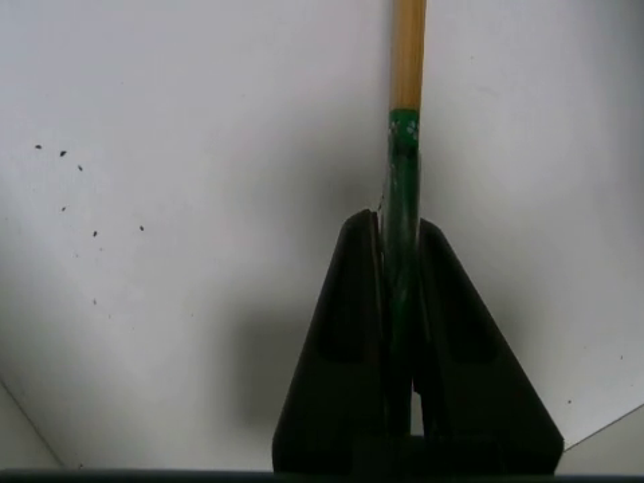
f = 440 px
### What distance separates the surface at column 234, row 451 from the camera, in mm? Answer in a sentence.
From where the picture was taken, the surface at column 234, row 451 is about 166 mm away.

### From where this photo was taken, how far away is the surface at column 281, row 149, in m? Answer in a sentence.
Relative to the camera, the surface at column 281, row 149 sits at a depth of 0.156 m.

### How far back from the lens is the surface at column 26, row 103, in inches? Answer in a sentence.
The distance from the camera to the surface at column 26, row 103 is 5.8 in.

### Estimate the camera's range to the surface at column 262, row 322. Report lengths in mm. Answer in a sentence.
From where the picture was taken, the surface at column 262, row 322 is about 164 mm away.

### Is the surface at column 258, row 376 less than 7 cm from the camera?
No.

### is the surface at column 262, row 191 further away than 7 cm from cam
Yes.

